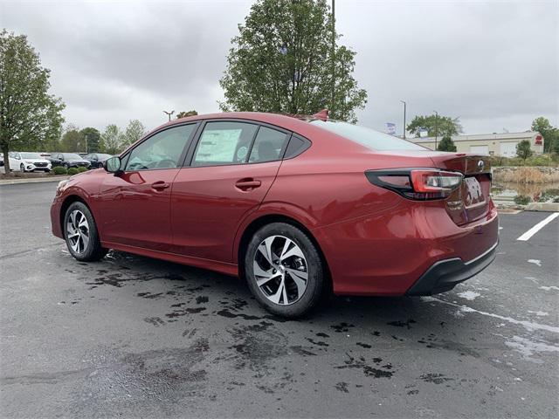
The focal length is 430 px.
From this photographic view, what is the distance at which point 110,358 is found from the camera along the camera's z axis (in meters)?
2.67

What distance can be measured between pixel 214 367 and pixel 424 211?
5.29ft

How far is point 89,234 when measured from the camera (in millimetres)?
4801

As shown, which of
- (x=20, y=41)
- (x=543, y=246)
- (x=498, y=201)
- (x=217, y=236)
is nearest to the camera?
(x=217, y=236)

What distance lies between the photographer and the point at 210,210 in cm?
360

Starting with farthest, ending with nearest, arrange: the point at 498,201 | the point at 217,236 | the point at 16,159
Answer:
1. the point at 16,159
2. the point at 498,201
3. the point at 217,236

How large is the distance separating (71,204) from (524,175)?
77.9ft

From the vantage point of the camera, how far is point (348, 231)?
2924mm

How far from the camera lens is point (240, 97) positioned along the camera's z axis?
13.7m

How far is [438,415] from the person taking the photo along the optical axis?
6.94ft

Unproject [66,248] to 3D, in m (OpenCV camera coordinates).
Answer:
(-2.82, 0.52, 5.72)

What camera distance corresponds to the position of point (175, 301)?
12.1 feet

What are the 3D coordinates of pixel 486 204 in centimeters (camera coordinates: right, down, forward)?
(165, -4, 343)

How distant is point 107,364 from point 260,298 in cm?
121

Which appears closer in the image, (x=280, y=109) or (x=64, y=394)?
(x=64, y=394)

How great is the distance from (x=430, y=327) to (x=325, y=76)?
11.8 metres

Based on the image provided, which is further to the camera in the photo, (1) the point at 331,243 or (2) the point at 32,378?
(1) the point at 331,243

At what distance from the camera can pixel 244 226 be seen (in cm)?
341

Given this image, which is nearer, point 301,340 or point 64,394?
point 64,394

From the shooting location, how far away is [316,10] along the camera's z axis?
1359 cm

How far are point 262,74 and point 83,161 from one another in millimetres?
24333

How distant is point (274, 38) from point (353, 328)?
11992 mm

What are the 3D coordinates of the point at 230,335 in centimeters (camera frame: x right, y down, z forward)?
(-34, 88, 301)
